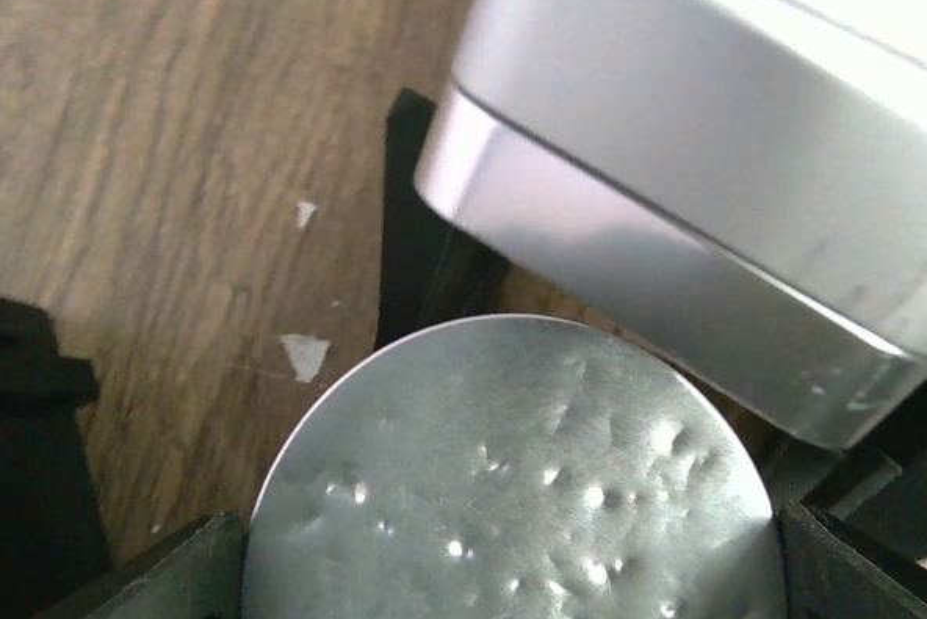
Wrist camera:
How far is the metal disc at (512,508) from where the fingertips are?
I'd put it at 0.8 cm.
